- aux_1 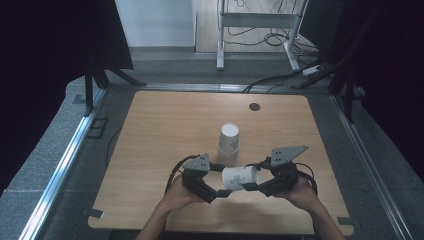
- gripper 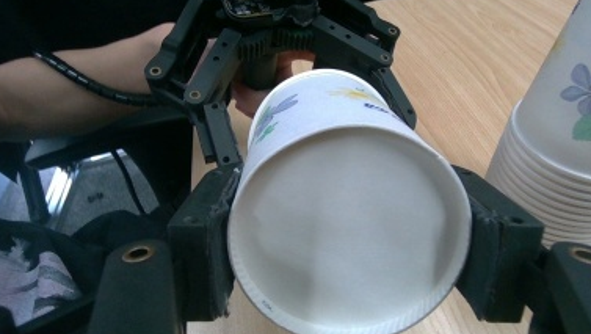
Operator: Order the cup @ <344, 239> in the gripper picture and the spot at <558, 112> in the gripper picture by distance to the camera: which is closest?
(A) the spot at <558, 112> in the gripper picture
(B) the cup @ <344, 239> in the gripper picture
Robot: (B)
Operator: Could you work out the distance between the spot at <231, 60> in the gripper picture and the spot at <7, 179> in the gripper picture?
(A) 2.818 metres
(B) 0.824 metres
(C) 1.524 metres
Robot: (C)
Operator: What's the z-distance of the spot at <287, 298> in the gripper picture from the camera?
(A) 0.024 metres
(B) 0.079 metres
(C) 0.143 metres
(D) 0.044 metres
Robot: (B)
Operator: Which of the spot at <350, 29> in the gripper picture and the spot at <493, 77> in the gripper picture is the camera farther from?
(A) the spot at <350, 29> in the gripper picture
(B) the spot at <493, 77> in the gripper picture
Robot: (B)
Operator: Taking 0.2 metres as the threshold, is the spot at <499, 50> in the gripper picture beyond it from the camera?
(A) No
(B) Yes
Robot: (B)
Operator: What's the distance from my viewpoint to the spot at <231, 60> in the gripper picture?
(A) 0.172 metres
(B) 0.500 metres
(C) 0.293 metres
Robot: (A)
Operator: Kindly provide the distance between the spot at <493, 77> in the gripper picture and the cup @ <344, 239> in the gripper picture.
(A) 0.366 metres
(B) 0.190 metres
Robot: (A)
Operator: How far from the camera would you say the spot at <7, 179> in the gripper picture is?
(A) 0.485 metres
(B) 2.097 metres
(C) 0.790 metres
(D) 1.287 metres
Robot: (D)
